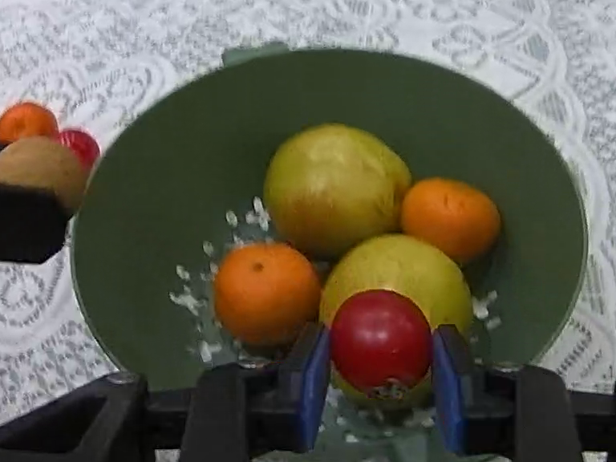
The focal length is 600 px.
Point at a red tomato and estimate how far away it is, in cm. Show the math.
Location: (380, 334)
Endpoints: (380, 289), (380, 398)
Apparent size = 398 − 289 = 109 px
Actual size ≈ 2.8 cm
Depth = focal length × actual size ÷ apparent size = 600 × 2.8 ÷ 109 = 15.4 cm
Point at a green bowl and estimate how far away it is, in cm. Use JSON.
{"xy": [184, 172], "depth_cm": 27.6}
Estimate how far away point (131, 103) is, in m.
0.39
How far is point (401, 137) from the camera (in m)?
0.29
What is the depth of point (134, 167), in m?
0.25
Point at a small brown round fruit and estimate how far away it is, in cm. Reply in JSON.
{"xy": [46, 164], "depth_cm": 13.2}
